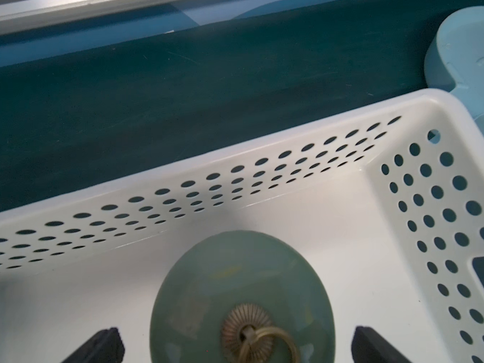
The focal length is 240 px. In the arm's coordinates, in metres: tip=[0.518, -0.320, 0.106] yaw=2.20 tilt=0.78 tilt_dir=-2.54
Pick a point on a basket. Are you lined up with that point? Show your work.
Basket: pixel (14, 282)
Spot straight below the gripper: (237, 332)
Error right in the image ~ -0.164 m
Error up in the image ~ 0.017 m
Image right, in the arm's axes = (cos(yaw), sin(yaw)) = (cos(2.20), sin(2.20)) = (-0.589, 0.808)
Image up, in the arm's axes = (-sin(yaw), cos(yaw)) = (-0.808, -0.589)
Move = error right * image right + error up * image up = -0.164 * (-0.589, 0.808) + 0.017 * (-0.808, -0.589) = (0.083, -0.143) m
Goal = tip + move = (0.518, -0.320) + (0.083, -0.143) = (0.601, -0.463) m
Length of the move = sqrt(0.083**2 + (-0.143)**2) = 0.165 m
Lined up (within 0.02 m)? 0.165 >= 0.02, so no
